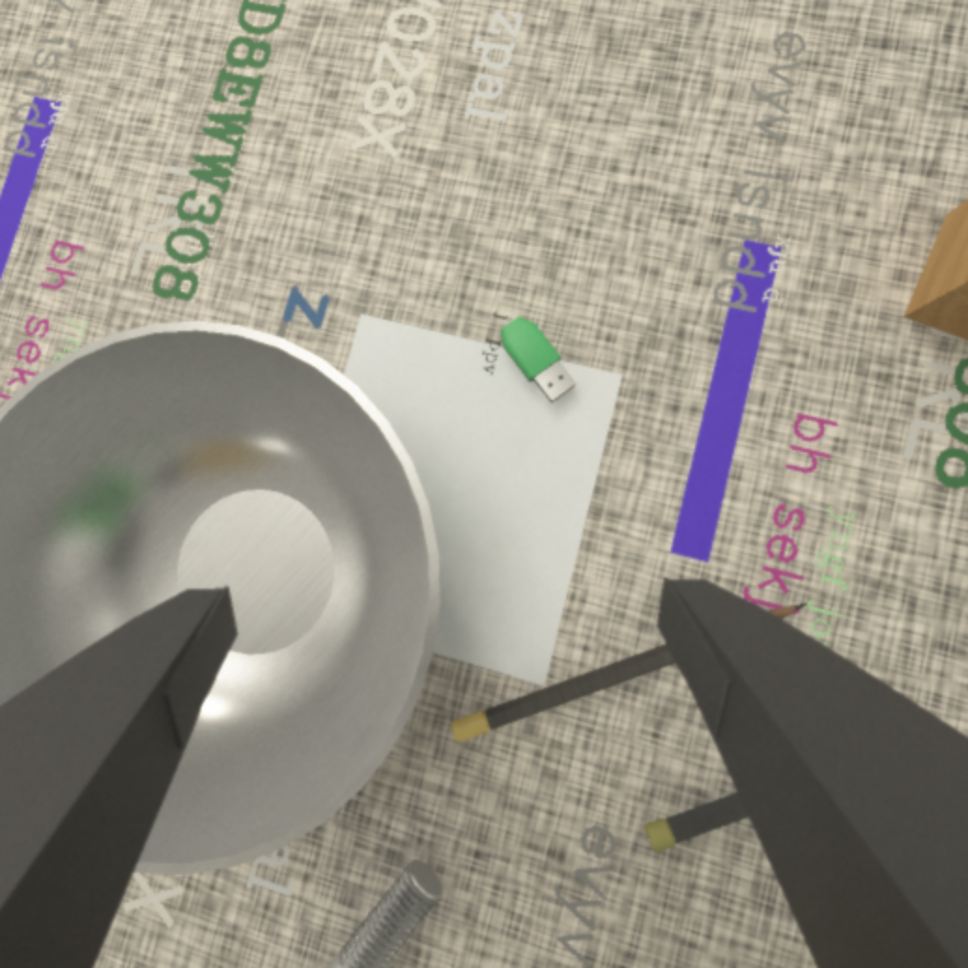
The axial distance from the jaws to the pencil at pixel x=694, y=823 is 4.2 cm.
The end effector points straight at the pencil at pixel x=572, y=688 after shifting 4.7 cm right and 9.0 cm down.
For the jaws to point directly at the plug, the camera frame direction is up.
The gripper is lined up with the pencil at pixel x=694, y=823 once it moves 8.8 cm right and 12.6 cm down.
